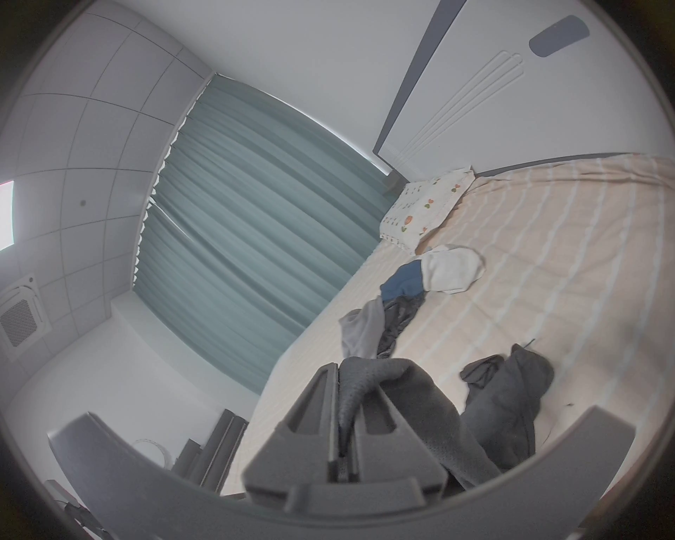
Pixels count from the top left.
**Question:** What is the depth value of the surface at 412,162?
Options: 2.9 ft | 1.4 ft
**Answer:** 2.9 ft

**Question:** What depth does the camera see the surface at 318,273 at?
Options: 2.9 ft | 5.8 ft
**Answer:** 5.8 ft

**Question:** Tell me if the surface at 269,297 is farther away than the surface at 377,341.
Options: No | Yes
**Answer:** Yes

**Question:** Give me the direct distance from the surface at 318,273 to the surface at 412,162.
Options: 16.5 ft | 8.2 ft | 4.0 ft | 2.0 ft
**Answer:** 4.0 ft

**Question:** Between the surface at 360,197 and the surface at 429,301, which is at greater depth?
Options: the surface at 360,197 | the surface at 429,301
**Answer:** the surface at 360,197

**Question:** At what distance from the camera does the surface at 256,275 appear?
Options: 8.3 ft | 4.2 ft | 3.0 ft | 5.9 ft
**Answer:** 5.9 ft

